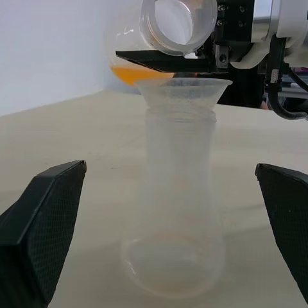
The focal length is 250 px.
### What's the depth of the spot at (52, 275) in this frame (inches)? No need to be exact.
about 3 inches

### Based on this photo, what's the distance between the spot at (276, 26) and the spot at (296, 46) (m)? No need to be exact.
about 0.04 meters

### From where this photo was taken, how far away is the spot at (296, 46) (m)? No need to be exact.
about 0.20 meters

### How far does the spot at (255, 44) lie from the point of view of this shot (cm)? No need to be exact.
about 20 centimeters

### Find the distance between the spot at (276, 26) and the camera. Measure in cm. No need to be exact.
about 18 centimeters

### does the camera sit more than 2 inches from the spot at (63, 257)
yes

